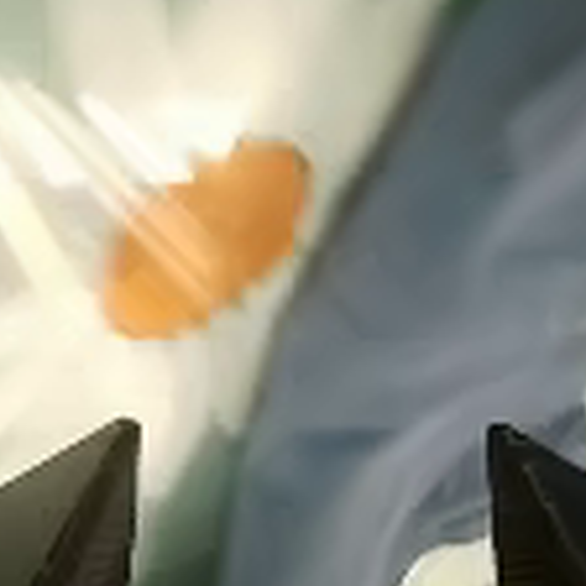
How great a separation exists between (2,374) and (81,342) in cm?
1.3

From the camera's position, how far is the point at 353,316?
0.735ft

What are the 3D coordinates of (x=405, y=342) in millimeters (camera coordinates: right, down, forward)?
(21, 9, 236)

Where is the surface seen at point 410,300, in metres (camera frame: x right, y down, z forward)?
(0.021, 0.001, 0.228)

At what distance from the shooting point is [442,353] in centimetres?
24.8

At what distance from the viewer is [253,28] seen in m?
0.17

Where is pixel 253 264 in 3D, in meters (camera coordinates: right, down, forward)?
(-0.006, -0.005, 0.200)

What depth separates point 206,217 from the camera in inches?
7.26

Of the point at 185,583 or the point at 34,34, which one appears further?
the point at 185,583

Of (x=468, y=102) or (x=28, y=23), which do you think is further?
(x=468, y=102)

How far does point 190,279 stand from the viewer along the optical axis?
192mm

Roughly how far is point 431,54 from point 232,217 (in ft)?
0.13

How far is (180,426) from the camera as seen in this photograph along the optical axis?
21.8cm

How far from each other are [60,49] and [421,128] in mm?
74

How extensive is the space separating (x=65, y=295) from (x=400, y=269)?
0.07 metres

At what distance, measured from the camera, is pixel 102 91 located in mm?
155

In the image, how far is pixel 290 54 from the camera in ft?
0.57

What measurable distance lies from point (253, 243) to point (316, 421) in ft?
0.18

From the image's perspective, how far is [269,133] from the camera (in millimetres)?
181

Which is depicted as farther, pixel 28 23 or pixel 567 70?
pixel 567 70

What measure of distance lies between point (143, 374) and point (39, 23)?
7.2 cm
